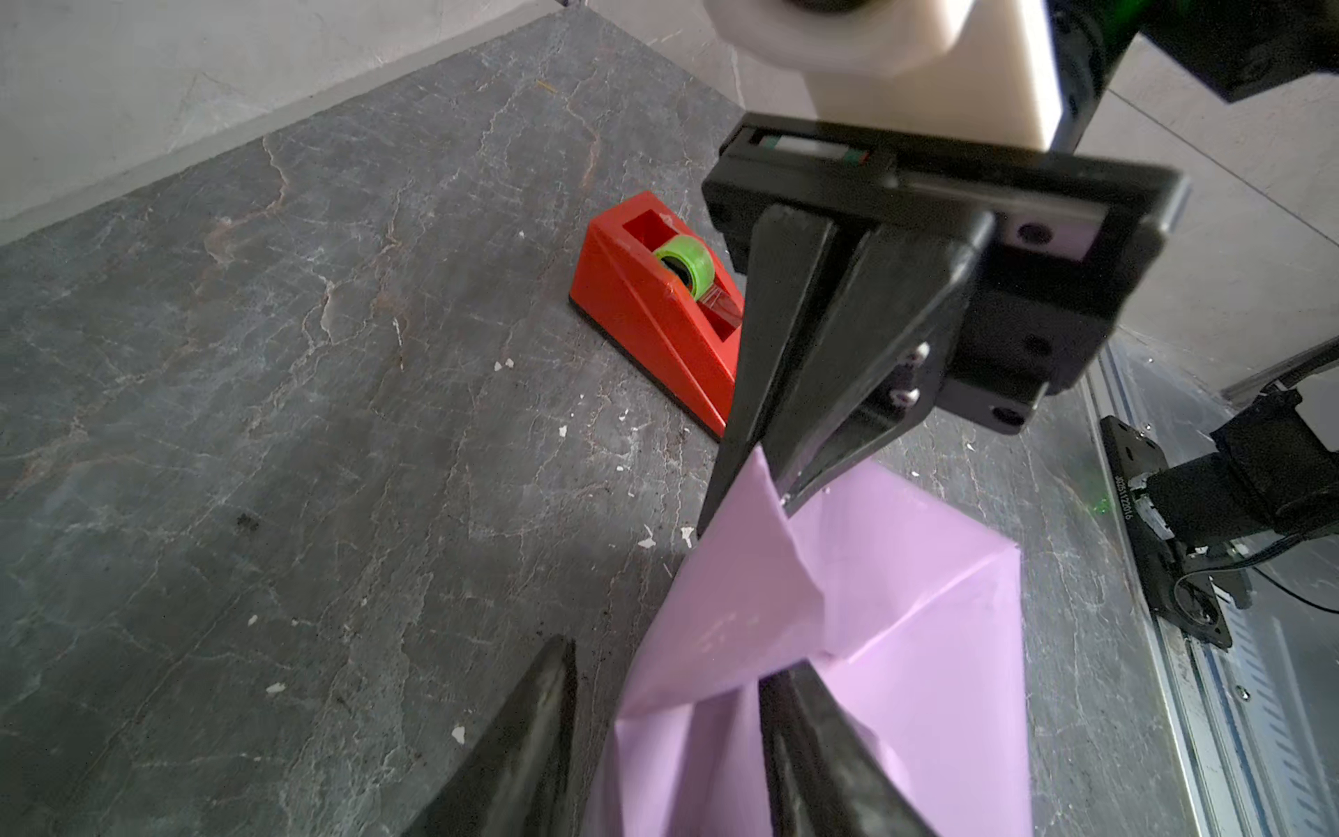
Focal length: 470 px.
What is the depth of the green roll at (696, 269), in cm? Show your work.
Actual size: about 3.5 cm
Endpoints: (670, 239), (711, 286)
Size in pixels = sqrt((711 - 670)^2 + (286 - 239)^2) = 62 px
Depth = focal length * actual size / size in pixels = 470 * 3.5 / 62 = 26.5 cm
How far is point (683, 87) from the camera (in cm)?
54.9
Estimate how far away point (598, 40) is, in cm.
53.2
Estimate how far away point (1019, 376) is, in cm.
12.3
